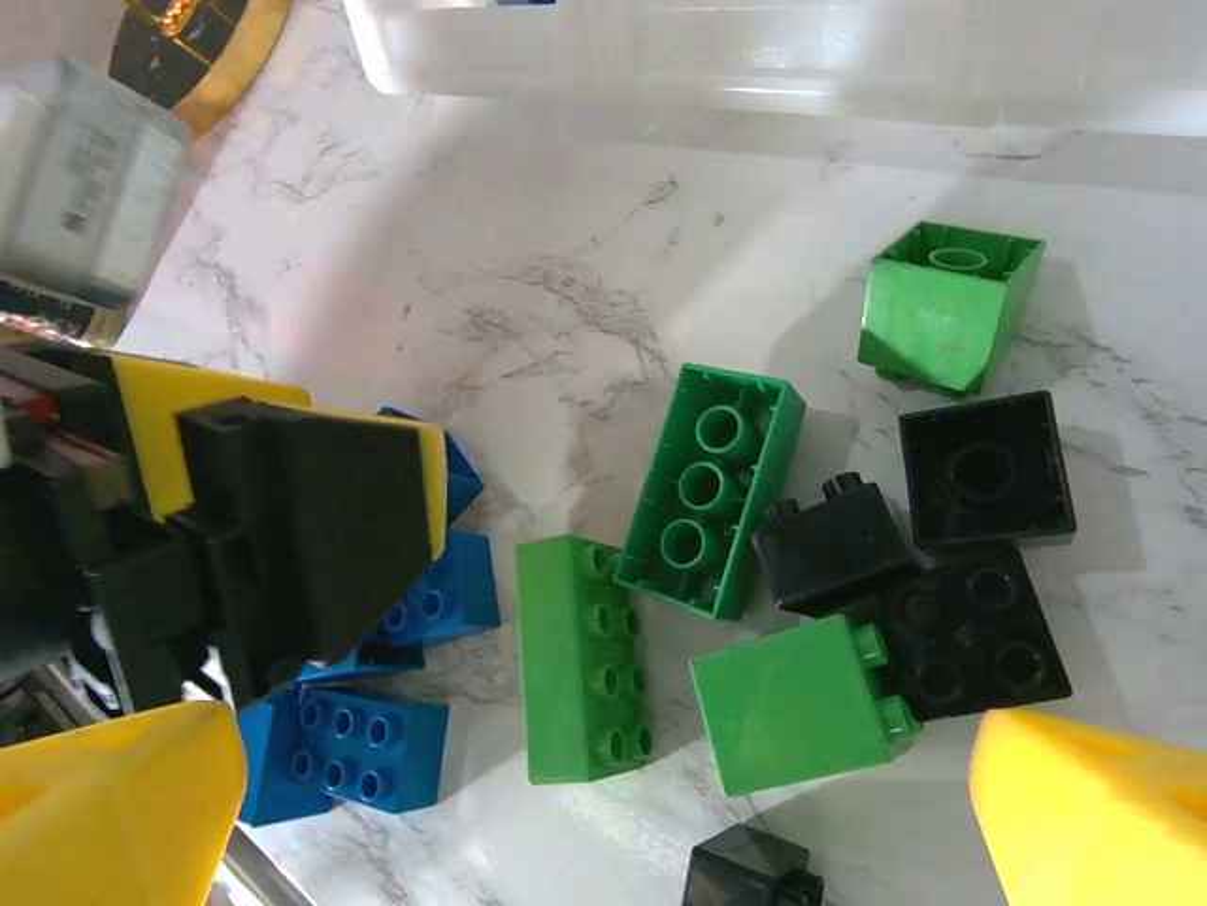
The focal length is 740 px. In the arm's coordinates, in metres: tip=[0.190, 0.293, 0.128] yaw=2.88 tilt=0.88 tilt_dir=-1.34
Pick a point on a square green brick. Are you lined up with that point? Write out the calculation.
Square green brick: at (794, 708)
Going straight down, the gripper lands at: (799, 727)
Gap right in the picture ≈ 0.000 m
Gap up in the picture ≈ 0.004 m
Picture right, in the arm's axes = (cos(yaw), sin(yaw)) = (cos(2.88), sin(2.88)) = (-0.966, 0.259)
Picture up, in the arm's axes = (-sin(yaw), cos(yaw)) = (-0.259, -0.966)
Move = gap right · picture right + gap up · picture up = 0.000 · (-0.966, 0.259) + 0.004 · (-0.259, -0.966) = (-0.001, -0.004) m
Goal = tip + move = (0.190, 0.293) + (-0.001, -0.004) = (0.189, 0.289) m
Distance to move = √((-0.001)² + (-0.004)²) = 0.004 m
Lined up (within 0.02 m)? 0.004 < 0.02, so yes
